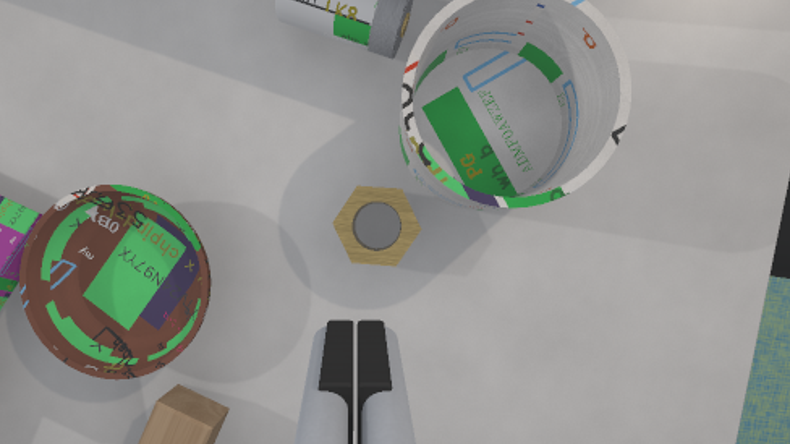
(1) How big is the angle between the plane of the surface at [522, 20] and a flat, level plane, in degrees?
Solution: 89
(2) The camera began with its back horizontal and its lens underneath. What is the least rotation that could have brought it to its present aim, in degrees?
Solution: 1
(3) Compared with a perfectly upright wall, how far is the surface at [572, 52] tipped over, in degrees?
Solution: 0
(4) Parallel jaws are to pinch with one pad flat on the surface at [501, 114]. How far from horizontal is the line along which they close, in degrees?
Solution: 90
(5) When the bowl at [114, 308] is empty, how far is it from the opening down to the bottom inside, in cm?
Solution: 1.9
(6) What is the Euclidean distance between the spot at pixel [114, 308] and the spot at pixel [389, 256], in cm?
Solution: 15.5
